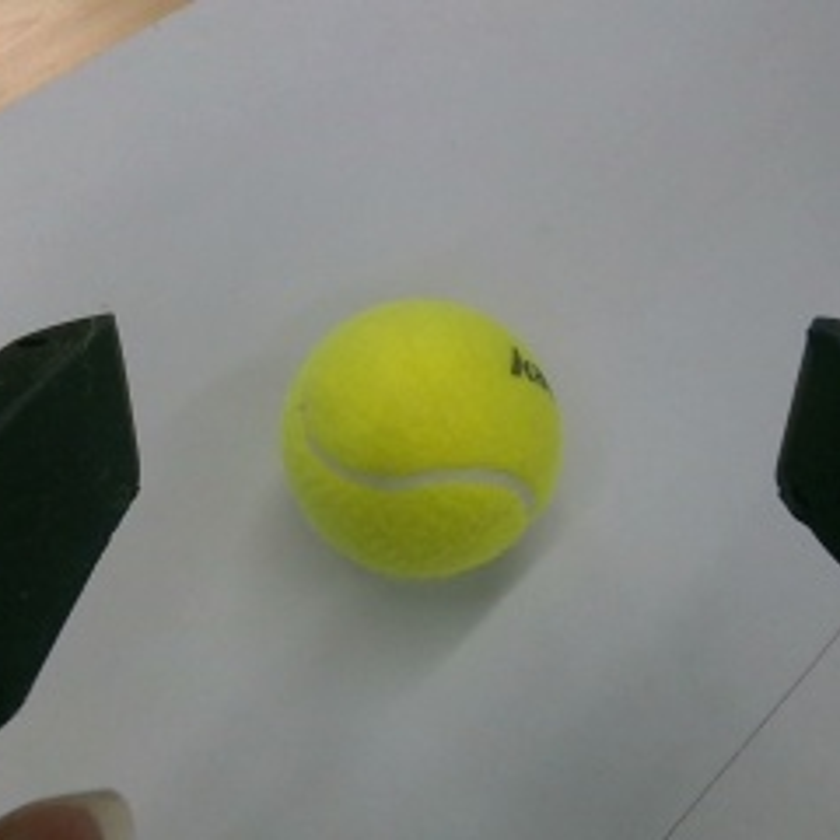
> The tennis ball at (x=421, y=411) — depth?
Roughly 15.3 centimetres from the viewpoint.
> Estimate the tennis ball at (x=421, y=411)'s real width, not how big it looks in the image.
Roughly 6.0 centimetres.
